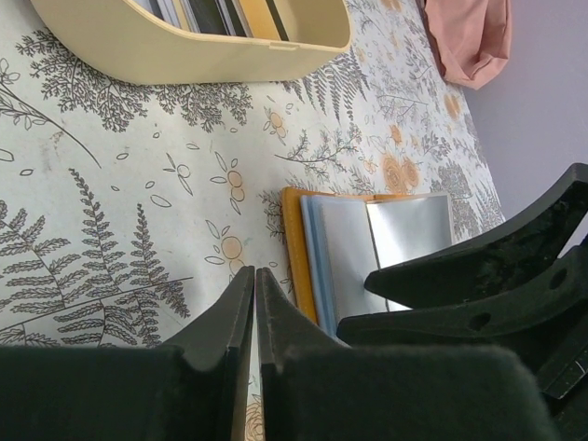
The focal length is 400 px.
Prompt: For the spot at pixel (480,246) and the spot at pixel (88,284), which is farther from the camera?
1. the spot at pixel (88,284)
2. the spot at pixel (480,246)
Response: 2.

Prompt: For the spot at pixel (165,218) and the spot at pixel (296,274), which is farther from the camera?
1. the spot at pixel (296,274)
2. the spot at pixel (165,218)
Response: 1.

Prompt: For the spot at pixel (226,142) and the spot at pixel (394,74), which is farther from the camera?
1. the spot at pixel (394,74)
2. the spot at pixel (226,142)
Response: 1.

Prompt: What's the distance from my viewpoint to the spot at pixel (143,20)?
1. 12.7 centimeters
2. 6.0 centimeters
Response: 1.

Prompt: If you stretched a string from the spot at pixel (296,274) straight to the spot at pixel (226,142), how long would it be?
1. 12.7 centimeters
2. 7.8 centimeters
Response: 2.

